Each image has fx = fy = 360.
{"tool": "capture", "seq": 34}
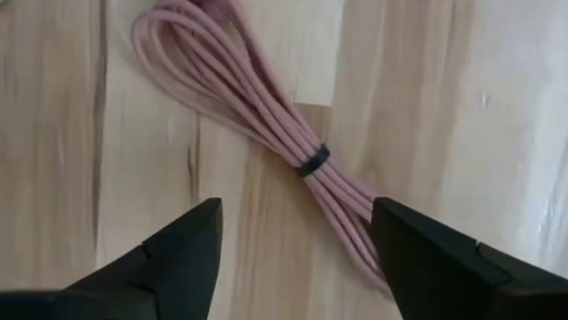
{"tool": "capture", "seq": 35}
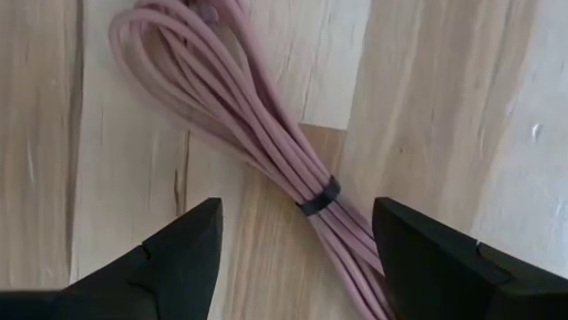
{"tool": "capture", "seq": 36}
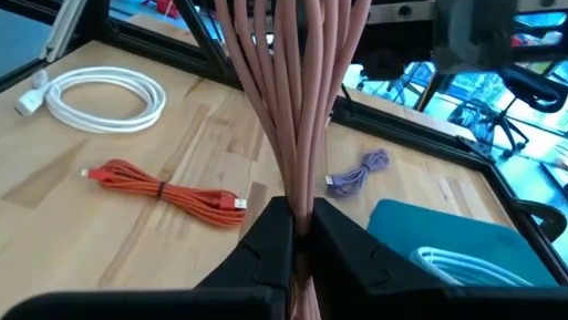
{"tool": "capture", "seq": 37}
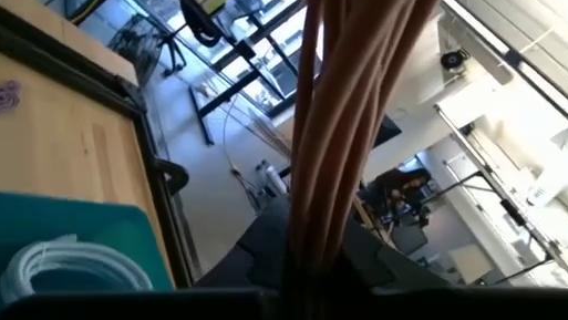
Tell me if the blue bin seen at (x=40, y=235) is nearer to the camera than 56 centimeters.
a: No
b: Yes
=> b: Yes
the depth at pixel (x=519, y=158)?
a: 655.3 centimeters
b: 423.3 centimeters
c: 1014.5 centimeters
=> b: 423.3 centimeters
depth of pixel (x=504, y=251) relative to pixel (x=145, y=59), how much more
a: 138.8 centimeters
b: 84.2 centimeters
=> a: 138.8 centimeters
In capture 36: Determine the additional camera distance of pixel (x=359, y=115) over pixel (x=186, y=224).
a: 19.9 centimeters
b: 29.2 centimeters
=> b: 29.2 centimeters
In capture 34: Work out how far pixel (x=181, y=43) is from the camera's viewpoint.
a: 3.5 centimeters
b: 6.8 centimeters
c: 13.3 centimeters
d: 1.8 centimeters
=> c: 13.3 centimeters
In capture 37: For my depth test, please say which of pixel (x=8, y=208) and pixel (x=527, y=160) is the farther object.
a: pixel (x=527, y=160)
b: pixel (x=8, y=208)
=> a: pixel (x=527, y=160)
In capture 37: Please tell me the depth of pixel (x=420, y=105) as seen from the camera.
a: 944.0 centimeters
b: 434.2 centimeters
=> b: 434.2 centimeters
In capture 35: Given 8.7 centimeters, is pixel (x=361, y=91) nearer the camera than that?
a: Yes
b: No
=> b: No
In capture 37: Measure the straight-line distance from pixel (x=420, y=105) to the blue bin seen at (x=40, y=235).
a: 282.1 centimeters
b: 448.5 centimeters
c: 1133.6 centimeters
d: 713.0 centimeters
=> b: 448.5 centimeters
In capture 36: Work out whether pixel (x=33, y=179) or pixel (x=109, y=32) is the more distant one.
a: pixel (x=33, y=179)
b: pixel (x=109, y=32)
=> b: pixel (x=109, y=32)
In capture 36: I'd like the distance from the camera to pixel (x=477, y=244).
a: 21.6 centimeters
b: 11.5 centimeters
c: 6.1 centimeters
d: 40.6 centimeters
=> d: 40.6 centimeters
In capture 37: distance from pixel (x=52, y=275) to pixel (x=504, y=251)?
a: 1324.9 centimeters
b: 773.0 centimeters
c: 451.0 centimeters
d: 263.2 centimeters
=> c: 451.0 centimeters
